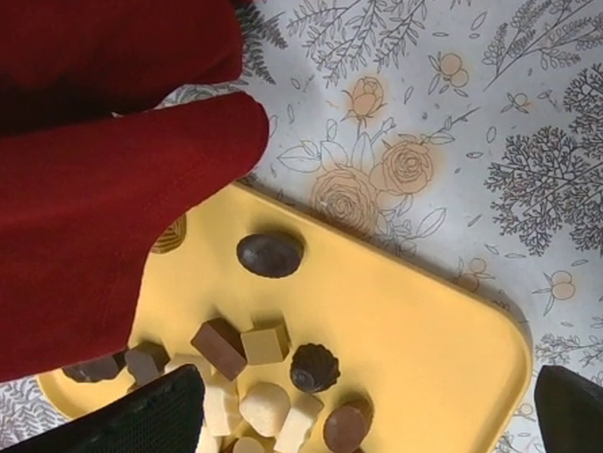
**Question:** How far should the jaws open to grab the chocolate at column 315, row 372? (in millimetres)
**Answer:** 27 millimetres

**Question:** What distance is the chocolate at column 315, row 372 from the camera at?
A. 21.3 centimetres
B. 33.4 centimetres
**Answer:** B.

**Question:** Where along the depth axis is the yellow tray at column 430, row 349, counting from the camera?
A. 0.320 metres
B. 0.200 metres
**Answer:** A.

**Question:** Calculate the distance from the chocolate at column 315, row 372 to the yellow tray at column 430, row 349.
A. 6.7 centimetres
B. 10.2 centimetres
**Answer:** A.

